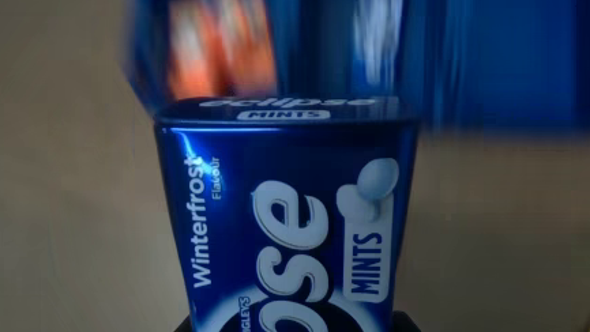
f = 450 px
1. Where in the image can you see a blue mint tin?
(288, 285)
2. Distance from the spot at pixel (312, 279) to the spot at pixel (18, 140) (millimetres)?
386 millimetres
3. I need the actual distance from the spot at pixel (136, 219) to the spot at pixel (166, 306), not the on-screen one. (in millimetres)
70 millimetres
